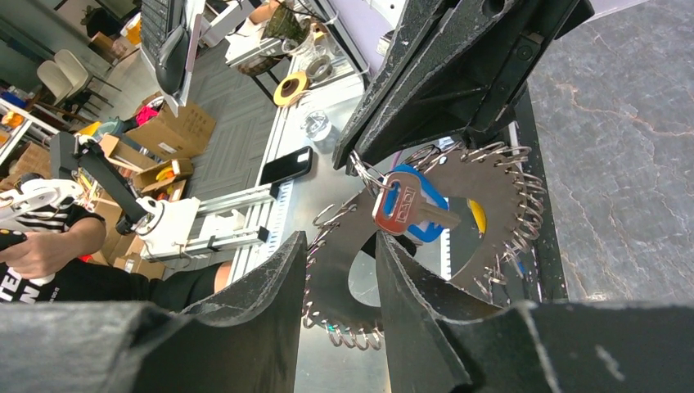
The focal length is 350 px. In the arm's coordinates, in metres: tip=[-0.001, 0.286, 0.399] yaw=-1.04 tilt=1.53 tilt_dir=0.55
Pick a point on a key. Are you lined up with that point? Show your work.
Key: pixel (409, 204)
Where the gripper would land if lowered straight down: (358, 254)
Error right in the image ≈ 0.030 m
Error up in the image ≈ 0.010 m
Image right, in the arm's axes = (cos(yaw), sin(yaw)) = (cos(-1.04), sin(-1.04)) = (0.506, -0.862)
Image up, in the arm's axes = (-sin(yaw), cos(yaw)) = (0.862, 0.506)
Move = error right * image right + error up * image up = 0.030 * (0.506, -0.862) + 0.010 * (0.862, 0.506) = (0.024, -0.021) m
Target = tip + move = (-0.001, 0.286) + (0.024, -0.021) = (0.023, 0.265) m
Distance to move = sqrt(0.024^2 + (-0.021)^2) = 0.032 m
Lined up (within 0.02 m)? 0.032 >= 0.02, so no
